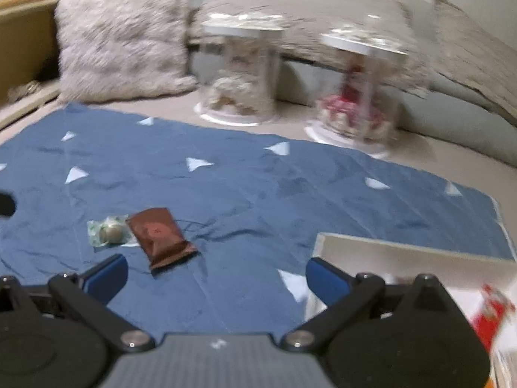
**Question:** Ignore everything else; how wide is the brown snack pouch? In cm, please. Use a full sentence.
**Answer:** The brown snack pouch is roughly 4.7 cm across.

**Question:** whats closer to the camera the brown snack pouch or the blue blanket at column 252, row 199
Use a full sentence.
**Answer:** Between the brown snack pouch and the blue blanket, the one more in the foreground is the brown snack pouch.

